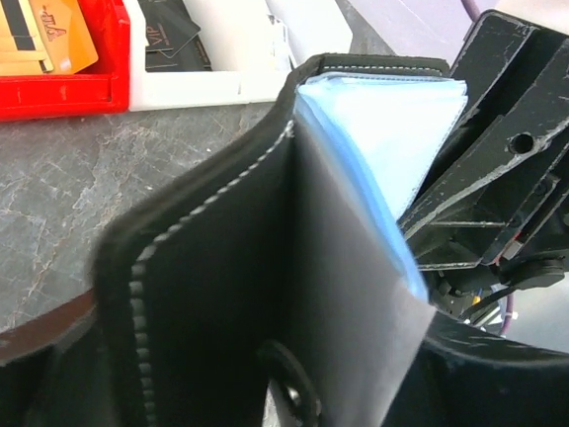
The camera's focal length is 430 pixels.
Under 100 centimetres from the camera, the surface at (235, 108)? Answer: Yep.
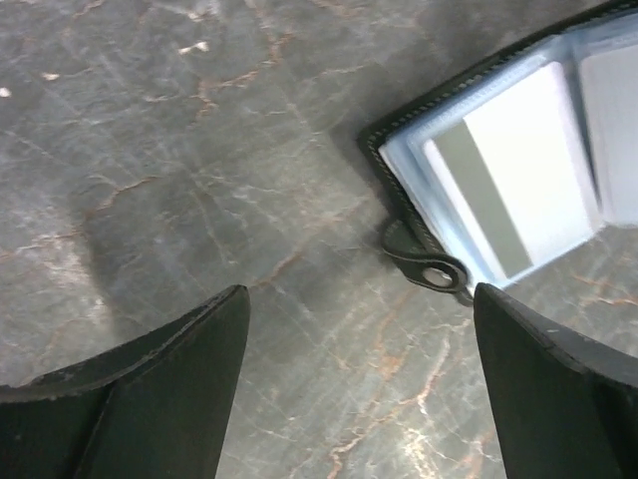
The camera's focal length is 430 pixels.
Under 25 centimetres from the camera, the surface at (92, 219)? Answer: Yep.
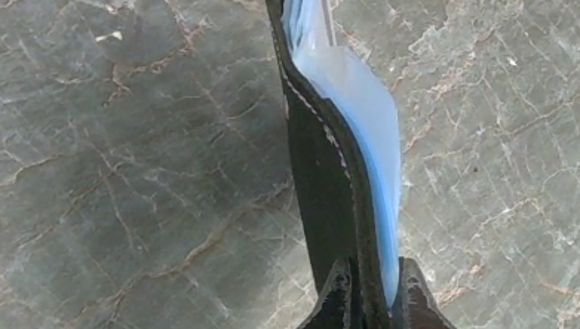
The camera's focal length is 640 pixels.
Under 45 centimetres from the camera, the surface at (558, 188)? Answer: Yep.
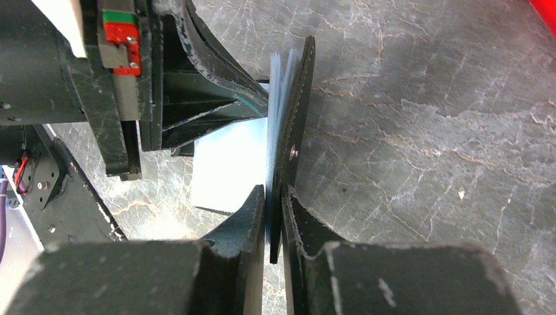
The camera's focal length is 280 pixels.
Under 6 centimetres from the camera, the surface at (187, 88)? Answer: Nope.
